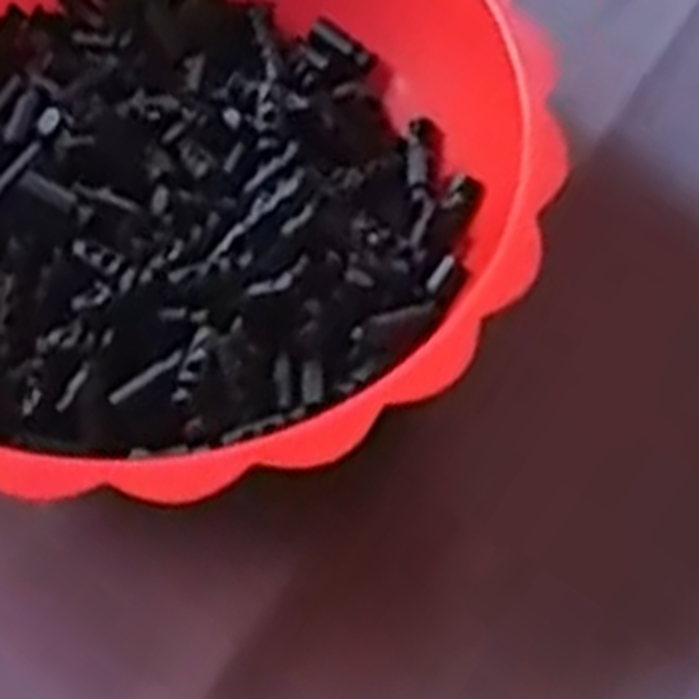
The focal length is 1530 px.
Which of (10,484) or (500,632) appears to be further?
(500,632)

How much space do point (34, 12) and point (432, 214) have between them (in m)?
0.16

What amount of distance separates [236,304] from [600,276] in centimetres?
13.6

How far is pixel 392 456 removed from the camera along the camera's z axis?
45.8cm

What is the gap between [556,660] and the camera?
441 millimetres

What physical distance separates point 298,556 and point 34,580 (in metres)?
0.08

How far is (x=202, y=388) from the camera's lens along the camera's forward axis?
41.5 centimetres

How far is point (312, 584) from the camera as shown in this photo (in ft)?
1.44

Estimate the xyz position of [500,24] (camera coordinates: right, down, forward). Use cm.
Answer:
(4.4, -9.5, 47.2)

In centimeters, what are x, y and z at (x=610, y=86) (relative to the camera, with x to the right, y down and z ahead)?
(8.9, -8.9, 55.2)

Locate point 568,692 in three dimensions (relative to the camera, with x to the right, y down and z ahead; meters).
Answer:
(0.063, 0.098, 0.437)

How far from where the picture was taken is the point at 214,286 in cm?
42.4

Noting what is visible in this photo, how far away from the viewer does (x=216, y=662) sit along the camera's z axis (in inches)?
16.88

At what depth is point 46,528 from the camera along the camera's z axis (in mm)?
441

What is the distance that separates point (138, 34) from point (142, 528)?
164 mm

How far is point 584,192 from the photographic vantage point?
0.52m

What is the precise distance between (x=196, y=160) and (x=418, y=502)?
0.12 m

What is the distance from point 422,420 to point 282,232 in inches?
2.90

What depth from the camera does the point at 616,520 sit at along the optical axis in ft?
1.51

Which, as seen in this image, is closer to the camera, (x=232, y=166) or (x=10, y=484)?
(x=10, y=484)
